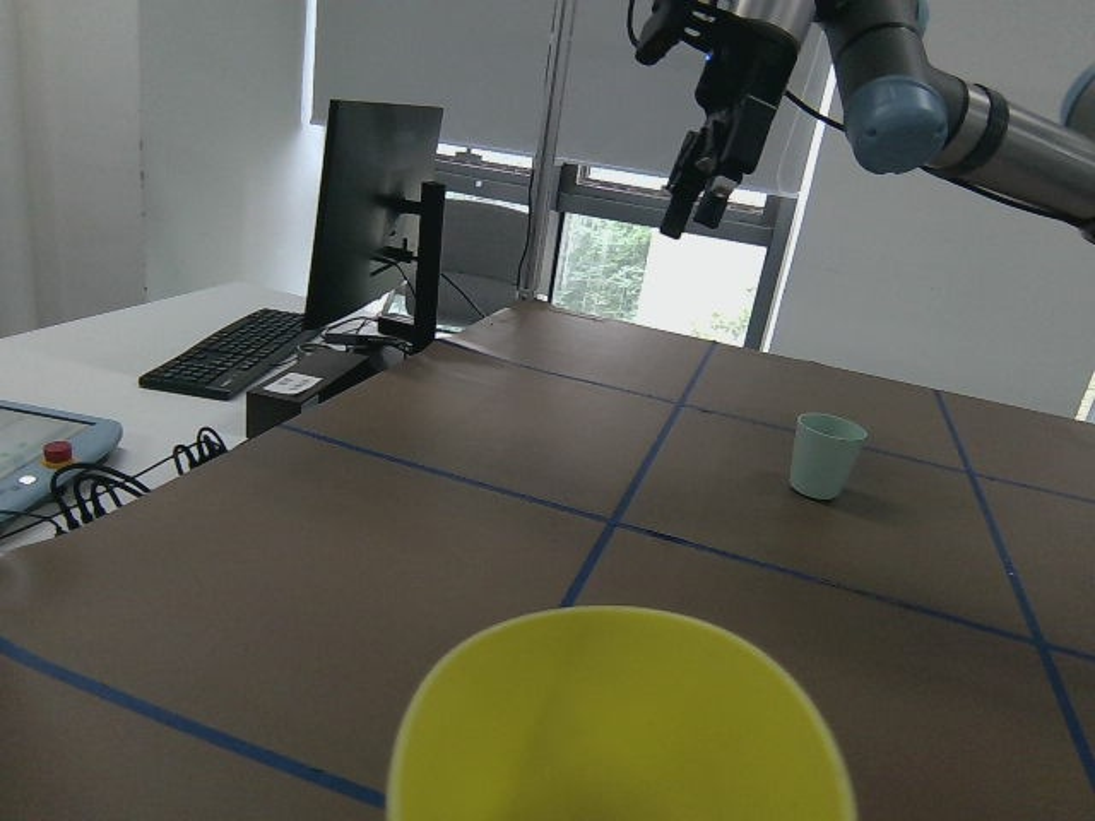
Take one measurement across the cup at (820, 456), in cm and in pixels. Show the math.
True size: about 6.8 cm
Edges: (792, 452), (854, 462)
Size in the image = sqrt((854 - 792)^2 + (462 - 452)^2) = 63 px
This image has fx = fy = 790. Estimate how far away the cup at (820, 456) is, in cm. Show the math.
Distance from the camera = focal length * true size / size in the image = 790 * 6.8 / 63 = 85.3 cm
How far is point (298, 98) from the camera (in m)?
2.65
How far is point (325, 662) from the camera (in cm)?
55.0
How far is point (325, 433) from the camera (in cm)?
88.2
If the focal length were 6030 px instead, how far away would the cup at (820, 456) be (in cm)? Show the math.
Distance from the camera = focal length * true size / size in the image = 6030 * 6.8 / 63 = 650.9 cm
